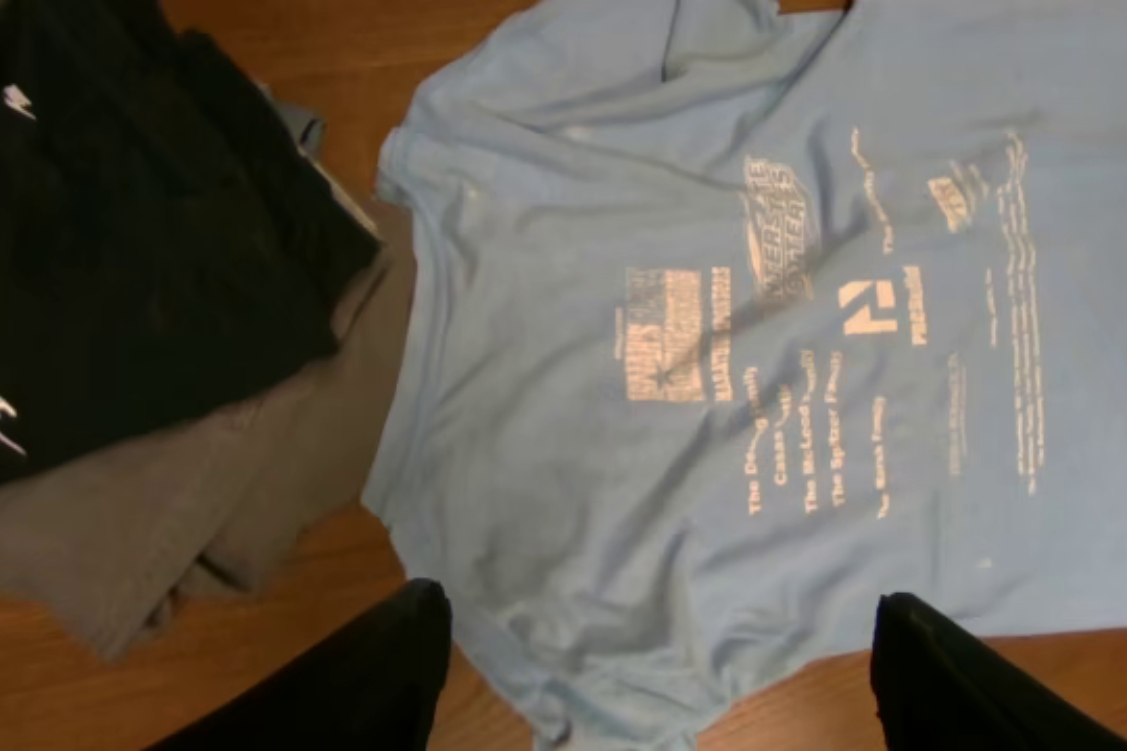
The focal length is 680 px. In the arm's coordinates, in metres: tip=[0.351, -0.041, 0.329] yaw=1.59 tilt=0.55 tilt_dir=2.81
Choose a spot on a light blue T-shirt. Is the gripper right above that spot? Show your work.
Light blue T-shirt: pixel (852, 326)
Spot straight below the gripper: (556, 459)
Offset right in the picture ≈ 0.201 m
Offset up in the picture ≈ 0.090 m
Picture right, in the arm's axes = (cos(yaw), sin(yaw)) = (cos(1.59), sin(1.59)) = (-0.019, 1.000)
Picture up, in the arm's axes = (-sin(yaw), cos(yaw)) = (-1.000, -0.019)
Move = offset right * picture right + offset up * picture up = 0.201 * (-0.019, 1.000) + 0.090 * (-1.000, -0.019) = (-0.094, 0.199) m
New position = tip + move = (0.351, -0.041) + (-0.094, 0.199) = (0.257, 0.158) m
Distance to move = sqrt((-0.094)^2 + 0.199^2) = 0.220 m
Lined up (within 0.02 m)? 0.220 >= 0.02, so no
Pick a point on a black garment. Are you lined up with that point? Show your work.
Black garment: pixel (184, 249)
Spot straight below the gripper: (556, 459)
Offset right in the picture ≈ -0.153 m
Offset up in the picture ≈ 0.093 m
Picture right, in the arm's axes = (cos(yaw), sin(yaw)) = (cos(1.59), sin(1.59)) = (-0.019, 1.000)
Picture up, in the arm's axes = (-sin(yaw), cos(yaw)) = (-1.000, -0.019)
Move = offset right * picture right + offset up * picture up = -0.153 * (-0.019, 1.000) + 0.093 * (-1.000, -0.019) = (-0.090, -0.155) m
New position = tip + move = (0.351, -0.041) + (-0.090, -0.155) = (0.261, -0.196) m
Distance to move = sqrt((-0.090)^2 + (-0.155)^2) = 0.179 m
Lined up (within 0.02 m)? 0.179 >= 0.02, so no
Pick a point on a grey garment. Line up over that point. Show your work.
Grey garment: pixel (159, 522)
Spot straight below the gripper: (556, 459)
Offset right in the picture ≈ -0.179 m
Offset up in the picture ≈ -0.022 m
Picture right, in the arm's axes = (cos(yaw), sin(yaw)) = (cos(1.59), sin(1.59)) = (-0.019, 1.000)
Picture up, in the arm's axes = (-sin(yaw), cos(yaw)) = (-1.000, -0.019)
Move = offset right * picture right + offset up * picture up = -0.179 * (-0.019, 1.000) + (-0.022) * (-1.000, -0.019) = (0.025, -0.179) m
New position = tip + move = (0.351, -0.041) + (0.025, -0.179) = (0.376, -0.220) m
Distance to move = sqrt(0.025^2 + (-0.179)^2) = 0.181 m
Lined up before moving (within 0.02 m)? 0.181 >= 0.02, so no
